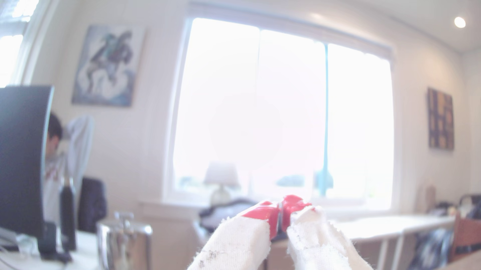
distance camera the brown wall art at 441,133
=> 2436 mm
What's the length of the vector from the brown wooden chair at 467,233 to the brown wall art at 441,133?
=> 1482 mm
